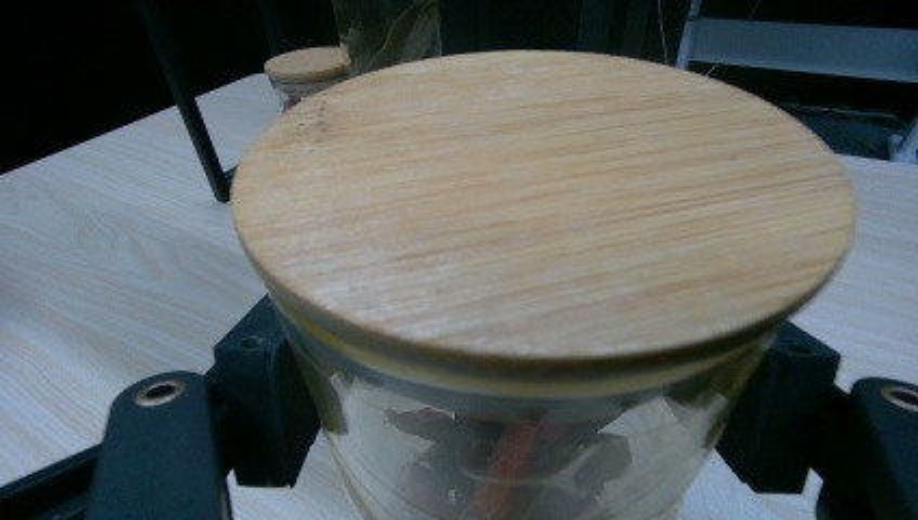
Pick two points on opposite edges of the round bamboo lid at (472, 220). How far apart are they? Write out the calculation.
Real span ≈ 6.8 cm
Opposite edges: (239, 232), (851, 202)
Span in pixels = √((851 − 239)² + (232 − 202)²) = 613 px
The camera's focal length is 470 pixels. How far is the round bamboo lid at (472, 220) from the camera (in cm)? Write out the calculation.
Distance from the camera = focal length × real span / span in pixels = 470 × 6.8 / 613 = 5.2 cm
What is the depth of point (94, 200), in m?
0.409
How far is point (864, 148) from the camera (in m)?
1.655
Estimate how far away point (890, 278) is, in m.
0.278
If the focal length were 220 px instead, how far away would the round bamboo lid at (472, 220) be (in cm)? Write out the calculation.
Distance from the camera = focal length × real span / span in pixels = 220 × 6.8 / 613 = 2.4 cm
